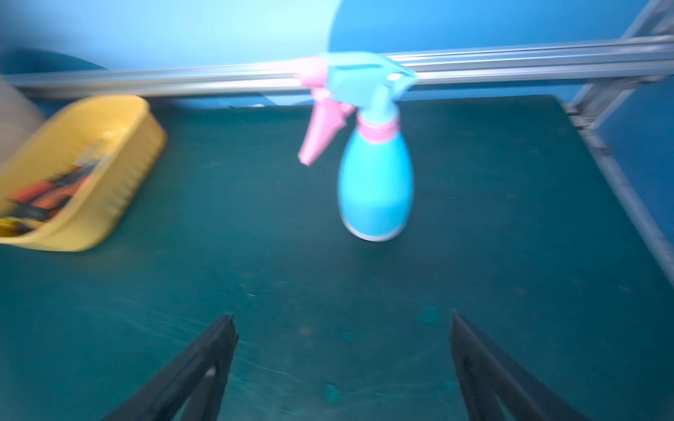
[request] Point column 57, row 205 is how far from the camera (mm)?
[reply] Looks like 344 millimeters.
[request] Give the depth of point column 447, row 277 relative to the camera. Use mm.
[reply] 263 millimeters or so.
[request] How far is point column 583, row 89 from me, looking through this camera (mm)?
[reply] About 371 millimeters from the camera.
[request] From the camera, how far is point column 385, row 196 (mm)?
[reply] The depth is 228 millimeters.
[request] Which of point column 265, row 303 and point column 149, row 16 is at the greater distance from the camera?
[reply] Point column 149, row 16 is farther.
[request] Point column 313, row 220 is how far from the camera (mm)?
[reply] Roughly 319 millimeters from the viewpoint.
